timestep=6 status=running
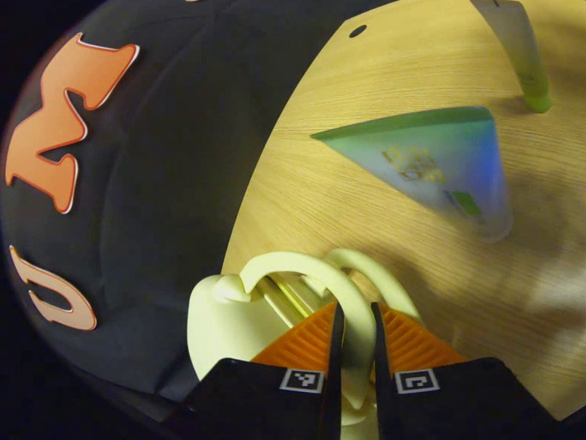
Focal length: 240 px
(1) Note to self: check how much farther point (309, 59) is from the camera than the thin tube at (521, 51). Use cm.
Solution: 45.3
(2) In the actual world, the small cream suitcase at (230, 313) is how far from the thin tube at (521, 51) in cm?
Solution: 32.1
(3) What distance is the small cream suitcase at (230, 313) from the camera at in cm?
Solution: 18.4
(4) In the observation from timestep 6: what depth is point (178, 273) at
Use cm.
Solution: 56.9
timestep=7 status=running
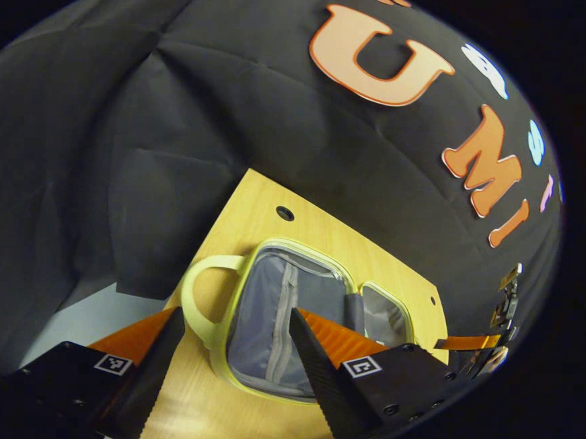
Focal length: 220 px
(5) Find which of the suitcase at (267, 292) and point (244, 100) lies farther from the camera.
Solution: point (244, 100)
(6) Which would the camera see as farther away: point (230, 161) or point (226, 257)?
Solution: point (230, 161)
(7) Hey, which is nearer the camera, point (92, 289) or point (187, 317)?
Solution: point (187, 317)
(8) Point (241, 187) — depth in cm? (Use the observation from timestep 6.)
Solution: 58.6
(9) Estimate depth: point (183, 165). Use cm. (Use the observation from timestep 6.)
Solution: 47.7
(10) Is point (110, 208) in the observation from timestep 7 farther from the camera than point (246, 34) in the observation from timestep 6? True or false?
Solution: True.
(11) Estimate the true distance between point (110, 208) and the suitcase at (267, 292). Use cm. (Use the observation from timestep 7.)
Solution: 70.6
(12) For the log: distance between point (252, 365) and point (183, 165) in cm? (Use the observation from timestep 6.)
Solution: 49.5
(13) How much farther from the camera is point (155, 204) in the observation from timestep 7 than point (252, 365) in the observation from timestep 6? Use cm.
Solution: 56.8
